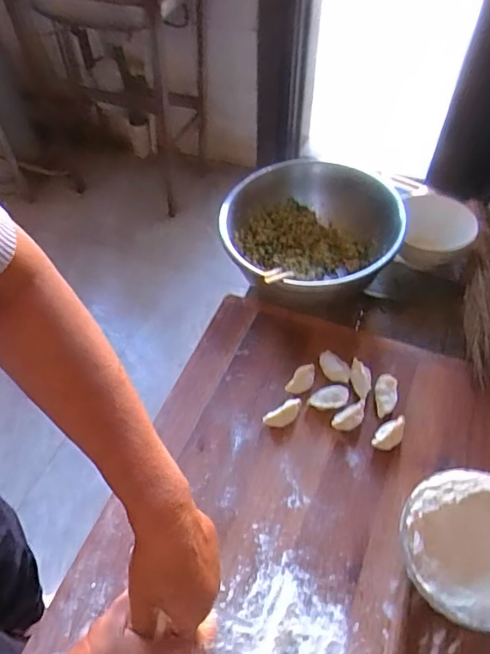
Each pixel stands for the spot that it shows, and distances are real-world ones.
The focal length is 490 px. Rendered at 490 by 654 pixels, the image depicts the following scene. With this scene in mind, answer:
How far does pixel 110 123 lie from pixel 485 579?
1865 millimetres

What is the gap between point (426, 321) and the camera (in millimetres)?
765

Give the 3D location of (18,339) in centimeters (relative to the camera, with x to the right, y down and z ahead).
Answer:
(-15.9, 0.9, 34.1)

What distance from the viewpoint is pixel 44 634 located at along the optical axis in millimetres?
483

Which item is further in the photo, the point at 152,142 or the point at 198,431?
the point at 152,142

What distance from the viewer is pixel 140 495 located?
0.345m

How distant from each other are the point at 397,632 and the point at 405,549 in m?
0.087

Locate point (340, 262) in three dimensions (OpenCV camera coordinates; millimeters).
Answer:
(158, -107, 832)

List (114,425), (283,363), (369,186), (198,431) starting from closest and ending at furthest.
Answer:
(114,425)
(198,431)
(283,363)
(369,186)

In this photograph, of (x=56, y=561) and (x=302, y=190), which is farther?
(x=56, y=561)

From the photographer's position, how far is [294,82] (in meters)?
1.967

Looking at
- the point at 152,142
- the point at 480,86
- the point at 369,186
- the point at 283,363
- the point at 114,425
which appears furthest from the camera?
the point at 152,142

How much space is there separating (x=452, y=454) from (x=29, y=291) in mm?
518

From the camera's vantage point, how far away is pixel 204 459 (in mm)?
599

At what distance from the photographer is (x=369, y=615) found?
1.646ft

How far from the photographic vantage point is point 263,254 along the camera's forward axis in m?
0.838

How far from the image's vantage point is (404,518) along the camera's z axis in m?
0.499

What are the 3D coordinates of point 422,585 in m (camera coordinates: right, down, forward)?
(0.166, 0.241, 0.461)

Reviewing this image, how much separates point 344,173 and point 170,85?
1087 mm

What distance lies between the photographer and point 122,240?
1.808 m

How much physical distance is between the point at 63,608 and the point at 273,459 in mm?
277

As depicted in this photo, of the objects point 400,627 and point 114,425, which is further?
point 400,627

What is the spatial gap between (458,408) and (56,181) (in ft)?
5.765
